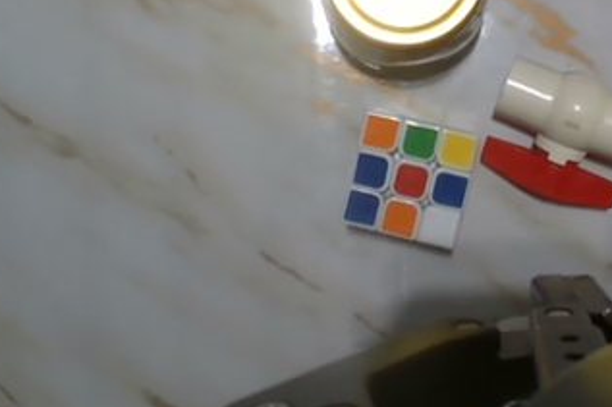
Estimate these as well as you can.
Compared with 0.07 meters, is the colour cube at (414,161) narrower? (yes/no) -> yes
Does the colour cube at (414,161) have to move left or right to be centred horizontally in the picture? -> left
